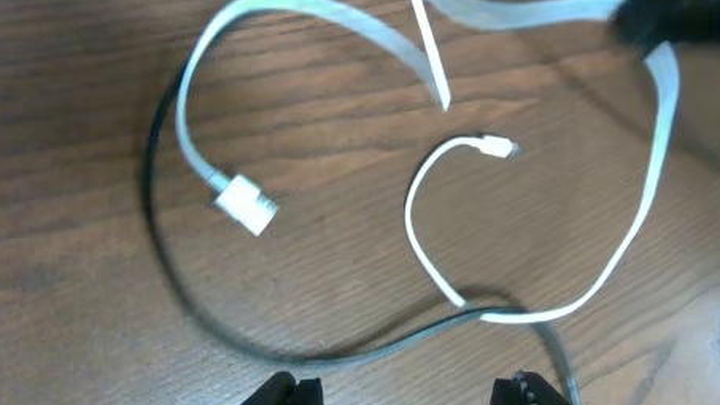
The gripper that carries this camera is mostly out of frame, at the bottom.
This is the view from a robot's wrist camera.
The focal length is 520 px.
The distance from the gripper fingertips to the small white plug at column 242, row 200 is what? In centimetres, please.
17.5 centimeters
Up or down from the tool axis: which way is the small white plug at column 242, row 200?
down
